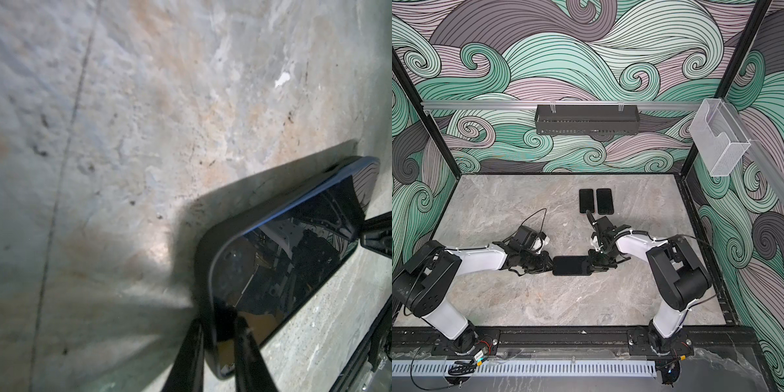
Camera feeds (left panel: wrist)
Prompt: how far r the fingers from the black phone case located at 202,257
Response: Around 3.4 cm, I'd say.

